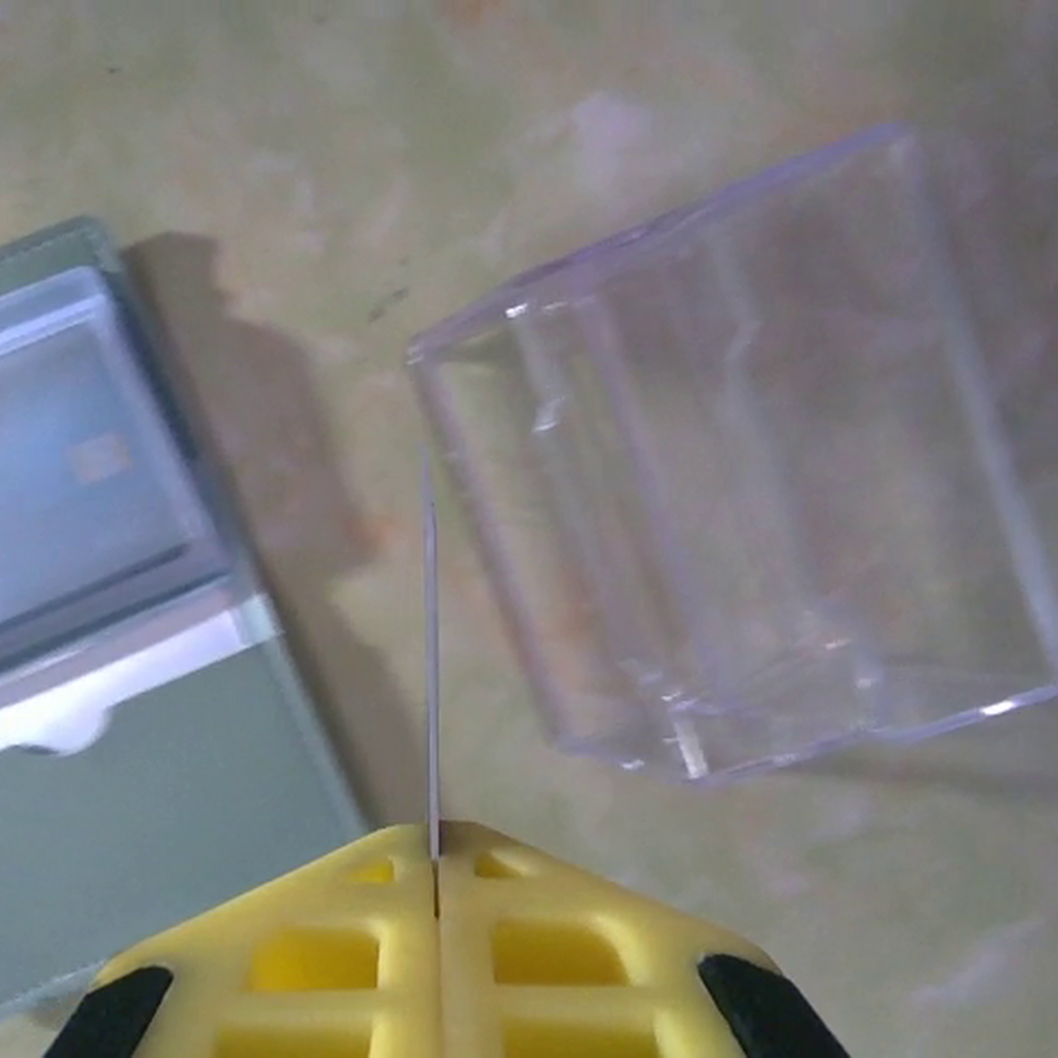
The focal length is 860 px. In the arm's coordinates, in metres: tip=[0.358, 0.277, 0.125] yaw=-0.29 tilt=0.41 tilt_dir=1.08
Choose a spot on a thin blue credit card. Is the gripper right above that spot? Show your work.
Thin blue credit card: at (430, 662)
Going straight down, the gripper lands at: (390, 672)
Offset right in the image ≈ 0.010 m
Offset up in the image ≈ 0.003 m
Image right, in the arm's axes = (cos(yaw), sin(yaw)) = (cos(-0.29), sin(-0.29)) = (0.958, -0.286)
Image up, in the arm's axes = (-sin(yaw), cos(yaw)) = (0.286, 0.958)
Move = offset right * image right + offset up * image up = 0.010 * (0.958, -0.286) + 0.003 * (0.286, 0.958) = (0.010, 0.000) m
Goal = tip + move = (0.358, 0.277) + (0.010, 0.000) = (0.368, 0.277) m
Distance to move = sqrt(0.010^2 + 0.000^2) = 0.010 m
Lined up (within 0.02 m)? 0.010 < 0.02, so yes
